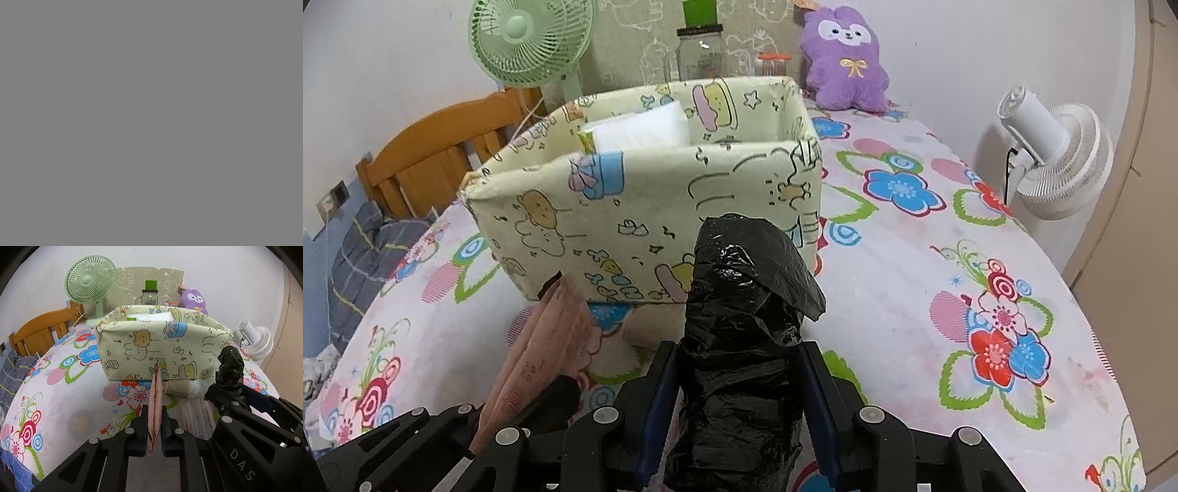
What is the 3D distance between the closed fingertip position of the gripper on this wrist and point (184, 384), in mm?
71

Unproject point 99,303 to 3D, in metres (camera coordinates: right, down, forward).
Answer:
(-0.243, -0.340, 0.409)

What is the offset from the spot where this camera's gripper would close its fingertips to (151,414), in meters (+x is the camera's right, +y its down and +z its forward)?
(-0.001, -0.005, -0.038)

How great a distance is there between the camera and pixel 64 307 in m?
0.452

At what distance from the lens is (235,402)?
7.2cm

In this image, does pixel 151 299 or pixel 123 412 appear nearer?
pixel 123 412

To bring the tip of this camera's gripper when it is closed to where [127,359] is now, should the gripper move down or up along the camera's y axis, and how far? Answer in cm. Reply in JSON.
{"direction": "up", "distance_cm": 6.1}

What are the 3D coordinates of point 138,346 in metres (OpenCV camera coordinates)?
(-0.017, -0.039, 0.142)

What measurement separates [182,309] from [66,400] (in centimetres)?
30.5

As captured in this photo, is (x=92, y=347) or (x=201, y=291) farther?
(x=201, y=291)

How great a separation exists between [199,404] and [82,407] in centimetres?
17.6

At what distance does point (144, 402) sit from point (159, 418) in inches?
2.83

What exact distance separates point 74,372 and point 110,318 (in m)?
0.132

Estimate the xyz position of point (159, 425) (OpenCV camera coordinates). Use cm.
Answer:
(0.5, 3.8, 8.9)

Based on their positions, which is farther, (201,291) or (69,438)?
(201,291)

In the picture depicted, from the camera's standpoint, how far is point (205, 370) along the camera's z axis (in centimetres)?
17.5

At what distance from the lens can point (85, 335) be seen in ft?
1.134

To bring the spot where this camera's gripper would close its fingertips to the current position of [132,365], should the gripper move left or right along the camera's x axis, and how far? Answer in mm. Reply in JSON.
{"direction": "left", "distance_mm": 29}

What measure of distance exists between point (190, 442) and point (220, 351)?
14.2 centimetres

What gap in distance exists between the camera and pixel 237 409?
0.203 feet

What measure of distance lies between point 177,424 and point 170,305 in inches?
21.66

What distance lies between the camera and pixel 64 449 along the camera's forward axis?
0.096 metres

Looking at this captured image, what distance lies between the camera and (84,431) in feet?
0.396

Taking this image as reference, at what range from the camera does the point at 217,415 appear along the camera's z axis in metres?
0.146

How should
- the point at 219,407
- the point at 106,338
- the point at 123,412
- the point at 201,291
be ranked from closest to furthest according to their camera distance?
1. the point at 219,407
2. the point at 106,338
3. the point at 123,412
4. the point at 201,291

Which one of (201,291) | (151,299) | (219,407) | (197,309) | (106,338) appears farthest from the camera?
(201,291)

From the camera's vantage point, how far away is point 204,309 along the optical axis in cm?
46.3
